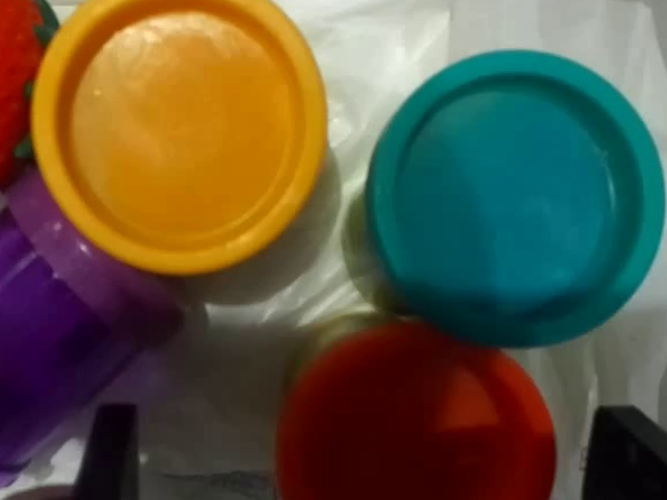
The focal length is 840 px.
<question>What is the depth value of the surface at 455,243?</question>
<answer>approximately 15.7 centimetres</answer>
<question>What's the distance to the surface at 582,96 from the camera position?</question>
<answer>approximately 15.6 centimetres</answer>
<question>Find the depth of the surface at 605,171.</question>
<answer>approximately 16.1 centimetres</answer>
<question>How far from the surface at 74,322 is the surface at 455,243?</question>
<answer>approximately 7.4 centimetres</answer>
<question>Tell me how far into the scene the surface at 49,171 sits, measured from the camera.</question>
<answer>approximately 14.1 centimetres</answer>
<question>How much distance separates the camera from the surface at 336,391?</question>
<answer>approximately 15.9 centimetres</answer>
